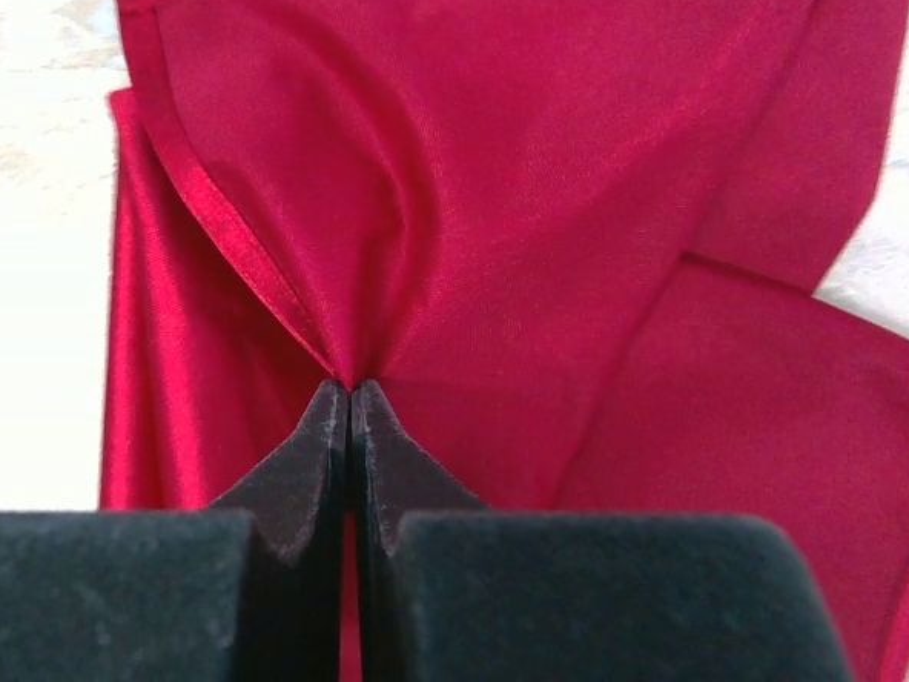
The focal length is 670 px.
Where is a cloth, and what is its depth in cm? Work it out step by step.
Location: (499, 163)
Edge pixels: (112, 312), (839, 312)
Apparent size = 839 - 112 = 727 px
Actual size: about 18.6 cm
Depth = focal length * actual size / apparent size = 670 * 18.6 / 727 = 17.1 cm
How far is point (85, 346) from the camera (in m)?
0.178
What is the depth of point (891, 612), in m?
0.166
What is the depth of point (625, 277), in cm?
16.5
